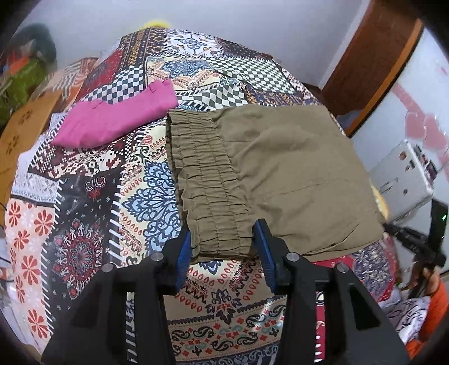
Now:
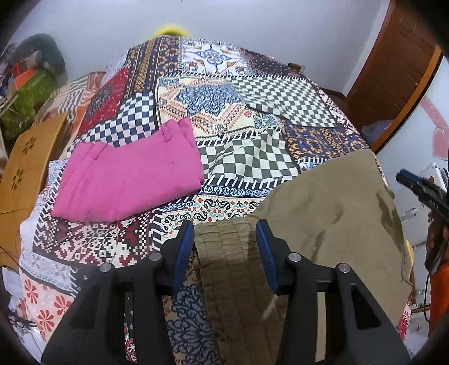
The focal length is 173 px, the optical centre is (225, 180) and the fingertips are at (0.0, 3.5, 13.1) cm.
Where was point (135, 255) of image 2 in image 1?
[120, 155]
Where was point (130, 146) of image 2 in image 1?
[122, 102]
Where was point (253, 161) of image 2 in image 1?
[216, 98]
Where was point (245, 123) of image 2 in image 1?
[212, 80]
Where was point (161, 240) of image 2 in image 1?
[143, 140]
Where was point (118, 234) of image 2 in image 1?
[108, 147]
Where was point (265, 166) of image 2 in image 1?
[226, 103]
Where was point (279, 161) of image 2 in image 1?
[237, 103]
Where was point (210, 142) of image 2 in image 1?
[185, 93]
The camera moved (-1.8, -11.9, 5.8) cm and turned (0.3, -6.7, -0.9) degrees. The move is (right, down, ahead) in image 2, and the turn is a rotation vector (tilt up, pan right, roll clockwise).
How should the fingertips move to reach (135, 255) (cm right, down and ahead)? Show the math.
In image 1: (120, 155)
Lens distortion: too large to triangulate
Depth ≈ 16.3 cm
Right of the camera ≈ -10.2 cm
Down from the camera ≈ 8.4 cm
From the fingertips = (right, down, depth) − fingertips = (-10.2, 8.4, 16.3) − (0.0, 3.5, 13.1) = (-10.2, 4.9, 3.2) cm
Between the fingers? no
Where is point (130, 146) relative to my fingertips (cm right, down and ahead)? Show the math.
In image 1: (122, 102)
Lens distortion: too large to triangulate
Depth ≈ 28.3 cm
Right of the camera ≈ -17.6 cm
Down from the camera ≈ -6.4 cm
From the fingertips = (right, down, depth) − fingertips = (-17.6, -6.4, 28.3) − (0.0, 3.5, 13.1) = (-17.6, -9.9, 15.2) cm
Between the fingers? no
